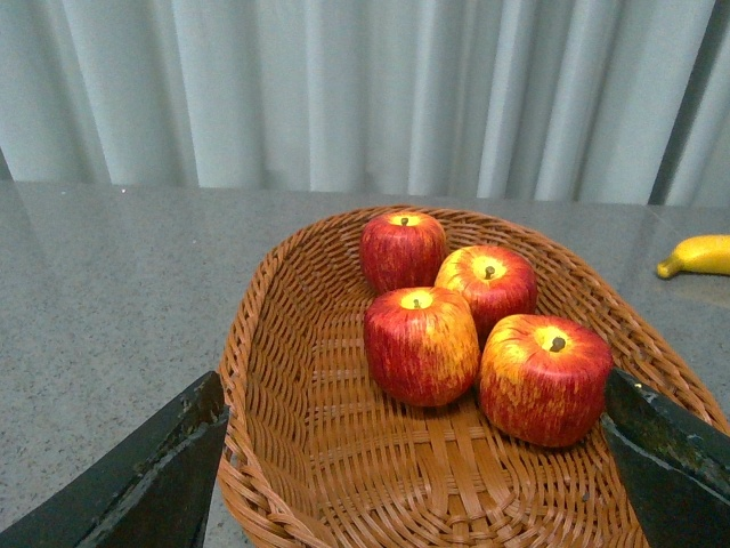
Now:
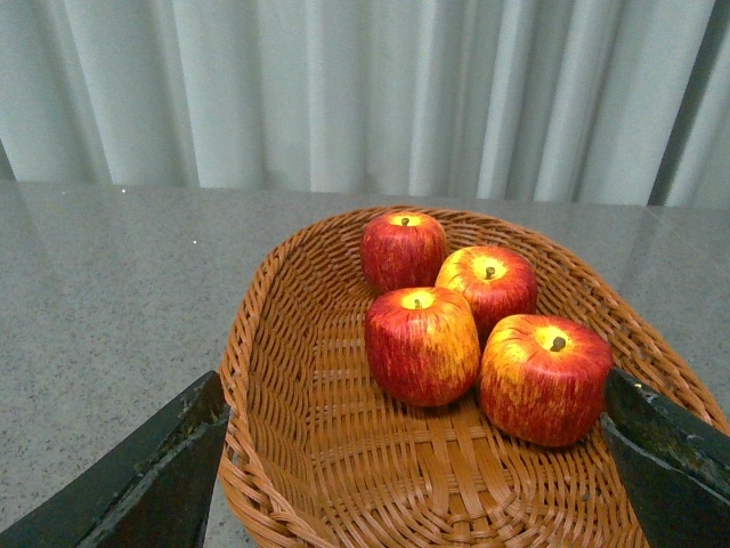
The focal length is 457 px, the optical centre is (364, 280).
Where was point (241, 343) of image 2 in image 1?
[239, 343]
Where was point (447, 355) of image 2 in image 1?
[446, 355]
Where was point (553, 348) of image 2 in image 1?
[553, 349]
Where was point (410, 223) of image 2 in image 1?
[409, 222]
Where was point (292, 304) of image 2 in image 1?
[291, 304]
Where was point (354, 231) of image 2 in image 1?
[353, 230]
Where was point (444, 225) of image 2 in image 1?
[443, 225]
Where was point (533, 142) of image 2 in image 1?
[533, 141]
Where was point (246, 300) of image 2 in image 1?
[245, 300]
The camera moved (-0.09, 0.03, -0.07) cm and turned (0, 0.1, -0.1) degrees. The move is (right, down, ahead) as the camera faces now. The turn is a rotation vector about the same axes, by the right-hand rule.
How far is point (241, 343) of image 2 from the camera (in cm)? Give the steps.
In image 1: (239, 343)
Lens distortion: small
Corrected for the turn = (239, 343) rotated by (0, -0.1, 0.1) degrees = (238, 343)
Parallax in x = 238 - 241 = -3 px, too small to triangulate
Estimated depth ~ 24.8 cm
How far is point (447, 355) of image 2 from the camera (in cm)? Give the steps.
In image 1: (446, 355)
Lens distortion: small
Corrected for the turn = (446, 355) rotated by (0, -0.1, 0.1) degrees = (445, 355)
Parallax in x = 445 - 447 = -2 px, too small to triangulate
Estimated depth ~ 25.1 cm
